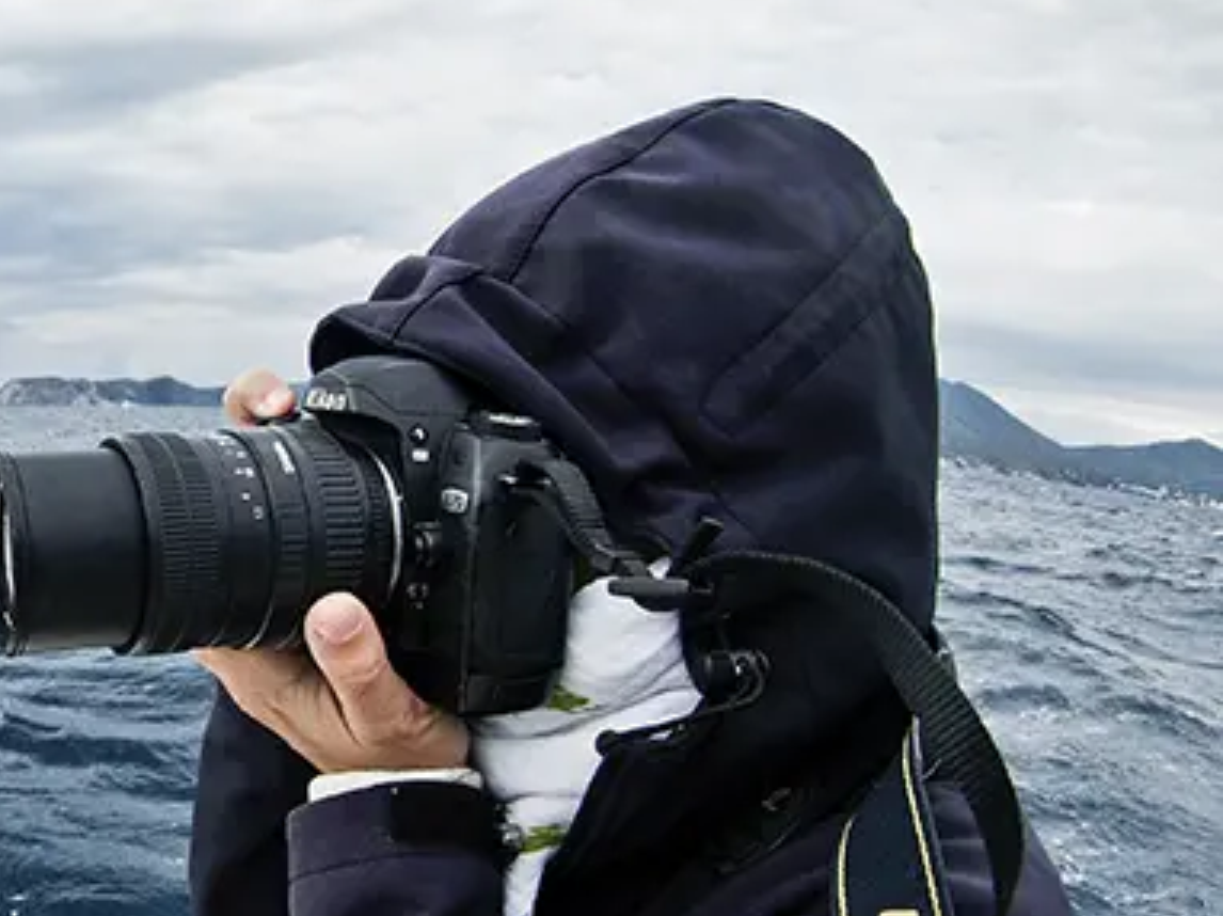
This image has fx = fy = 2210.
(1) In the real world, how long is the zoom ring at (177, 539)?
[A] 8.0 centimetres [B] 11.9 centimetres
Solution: A
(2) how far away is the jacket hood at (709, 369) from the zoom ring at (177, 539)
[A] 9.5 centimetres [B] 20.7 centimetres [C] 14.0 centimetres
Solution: B
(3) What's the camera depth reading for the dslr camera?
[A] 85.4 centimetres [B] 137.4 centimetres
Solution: A
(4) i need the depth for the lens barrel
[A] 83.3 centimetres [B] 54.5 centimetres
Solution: A
